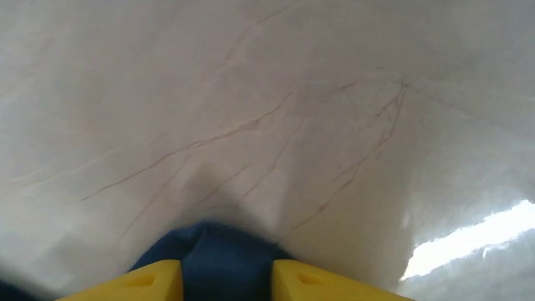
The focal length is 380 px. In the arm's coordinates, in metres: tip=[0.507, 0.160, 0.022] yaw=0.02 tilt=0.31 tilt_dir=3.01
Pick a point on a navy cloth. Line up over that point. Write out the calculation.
Navy cloth: pixel (224, 290)
Where the gripper would land: (225, 279)
Error right in the image ≈ 0.000 m
Error up in the image ≈ -0.002 m
Image right, in the arm's axes = (cos(yaw), sin(yaw)) = (cos(0.02), sin(0.02)) = (1.000, 0.020)
Image up, in the arm's axes = (-sin(yaw), cos(yaw)) = (-0.020, 1.000)
Move = error right · image right + error up · image up = 0.000 · (1.000, 0.020) + (-0.002) · (-0.020, 1.000) = (0.000, -0.002) m
Goal = tip + move = (0.507, 0.160) + (0.000, -0.002) = (0.507, 0.158) m
Length of the move = √(0.000² + (-0.002)²) = 0.002 m
Already lined up (within 0.02 m)? 0.002 < 0.02, so yes
